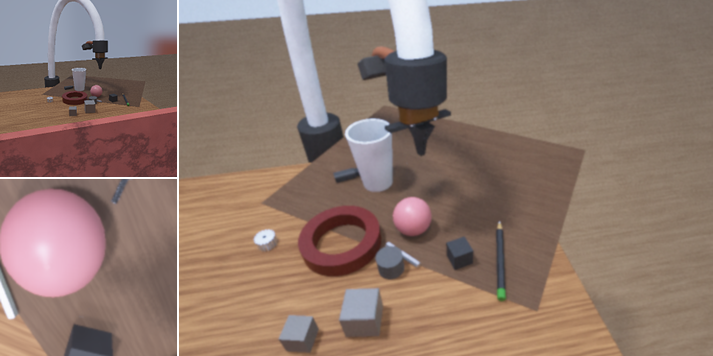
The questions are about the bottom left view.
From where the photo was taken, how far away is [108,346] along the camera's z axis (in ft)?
0.799

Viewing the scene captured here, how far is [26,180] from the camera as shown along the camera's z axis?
215mm

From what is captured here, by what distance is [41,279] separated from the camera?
17.9 cm

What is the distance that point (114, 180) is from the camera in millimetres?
215
